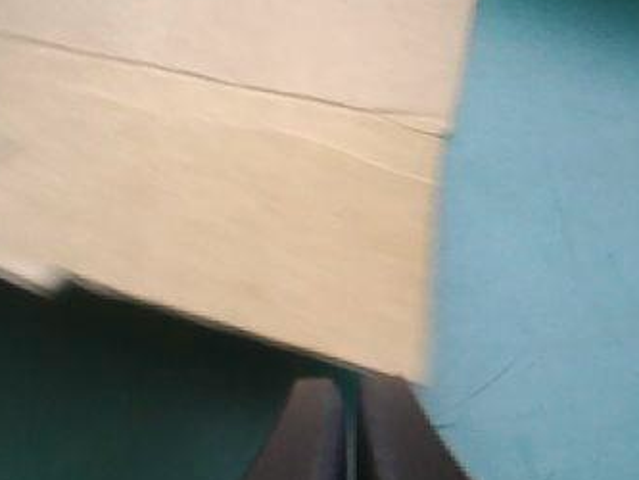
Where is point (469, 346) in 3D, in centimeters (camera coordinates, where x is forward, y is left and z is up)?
(22.0, -3.5, -2.5)

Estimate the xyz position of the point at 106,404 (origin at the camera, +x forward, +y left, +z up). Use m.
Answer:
(0.220, 0.048, -0.037)

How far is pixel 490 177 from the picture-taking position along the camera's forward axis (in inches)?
9.08

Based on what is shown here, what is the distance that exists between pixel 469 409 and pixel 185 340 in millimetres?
67

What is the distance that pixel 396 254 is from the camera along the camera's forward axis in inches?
8.80

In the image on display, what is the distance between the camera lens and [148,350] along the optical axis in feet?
0.731

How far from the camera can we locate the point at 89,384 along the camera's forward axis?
221 millimetres

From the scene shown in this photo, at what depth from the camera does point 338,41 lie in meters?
0.242

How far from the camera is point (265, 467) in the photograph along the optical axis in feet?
0.309

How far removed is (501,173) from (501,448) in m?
0.065

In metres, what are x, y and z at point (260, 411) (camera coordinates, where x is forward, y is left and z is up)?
(0.218, 0.013, -0.039)

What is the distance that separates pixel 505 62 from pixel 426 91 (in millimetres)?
22

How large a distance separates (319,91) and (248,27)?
2.6 centimetres

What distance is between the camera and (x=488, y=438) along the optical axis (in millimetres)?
214

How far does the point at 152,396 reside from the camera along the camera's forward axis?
0.721 ft

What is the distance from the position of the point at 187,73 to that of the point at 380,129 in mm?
51

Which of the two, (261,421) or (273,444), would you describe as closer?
(273,444)

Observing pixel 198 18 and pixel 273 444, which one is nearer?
pixel 273 444

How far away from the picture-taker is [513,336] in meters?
0.220

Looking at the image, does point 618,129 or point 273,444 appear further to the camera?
point 618,129

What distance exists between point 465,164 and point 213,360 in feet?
0.252
